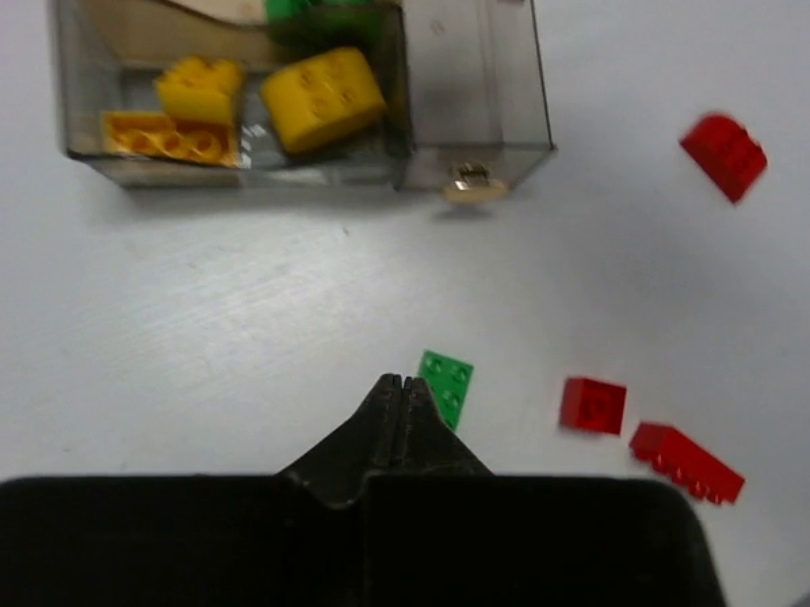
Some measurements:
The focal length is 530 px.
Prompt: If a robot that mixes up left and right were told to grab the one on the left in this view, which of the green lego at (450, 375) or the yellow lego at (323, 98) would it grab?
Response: the green lego

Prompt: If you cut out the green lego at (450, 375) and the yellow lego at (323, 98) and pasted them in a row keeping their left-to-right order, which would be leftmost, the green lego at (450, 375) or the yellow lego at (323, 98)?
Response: the yellow lego

